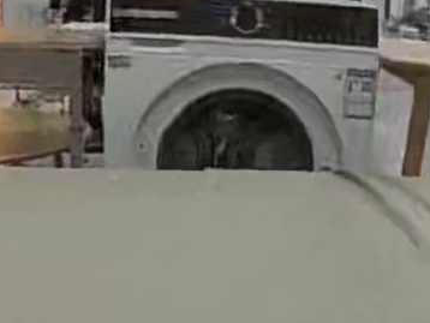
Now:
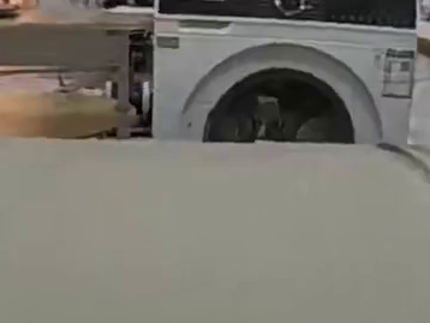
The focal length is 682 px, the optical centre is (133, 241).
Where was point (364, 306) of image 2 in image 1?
out of view
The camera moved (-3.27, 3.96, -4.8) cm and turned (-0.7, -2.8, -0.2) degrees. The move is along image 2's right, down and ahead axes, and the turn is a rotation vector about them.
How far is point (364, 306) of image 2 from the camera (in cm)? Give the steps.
In image 1: out of view, so can't triangulate
Depth ≈ 55.9 cm
